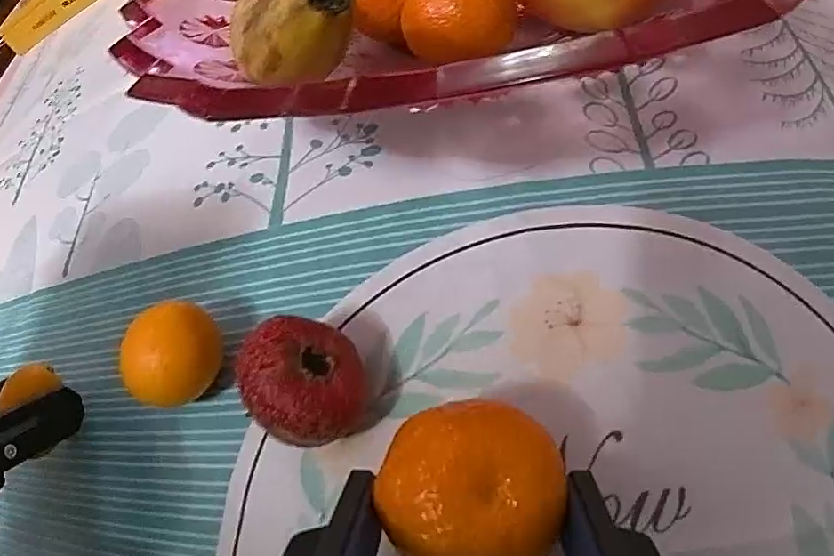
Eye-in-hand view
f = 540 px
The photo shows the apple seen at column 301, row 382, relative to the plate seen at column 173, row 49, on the right.
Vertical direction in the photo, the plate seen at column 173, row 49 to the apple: down.
